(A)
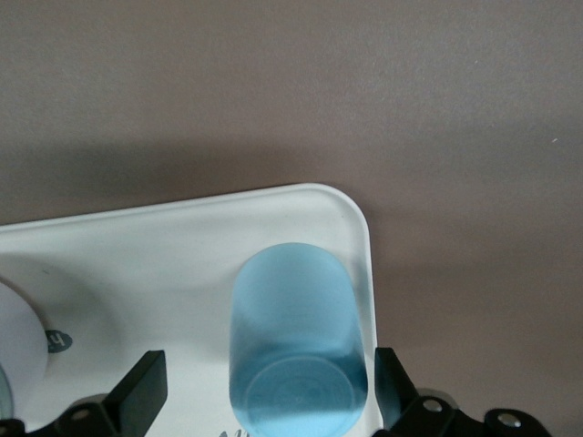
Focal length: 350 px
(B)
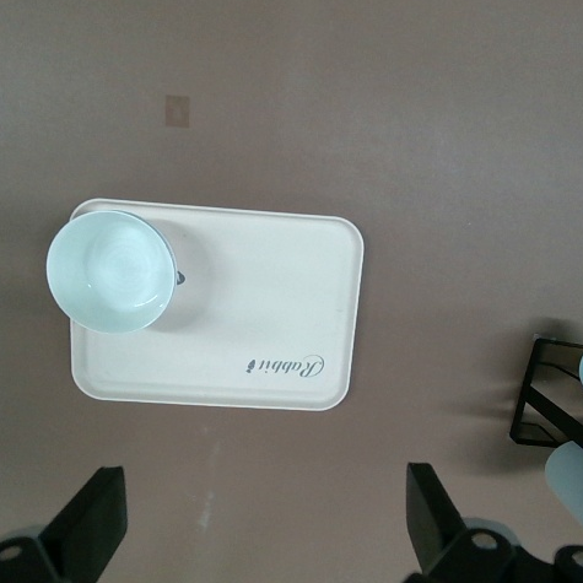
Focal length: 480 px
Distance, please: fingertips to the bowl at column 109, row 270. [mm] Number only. 381
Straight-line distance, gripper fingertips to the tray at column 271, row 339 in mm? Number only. 368
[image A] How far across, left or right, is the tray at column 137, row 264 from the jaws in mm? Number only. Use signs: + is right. -83
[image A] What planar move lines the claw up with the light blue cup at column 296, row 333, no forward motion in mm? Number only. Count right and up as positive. [11, 22]
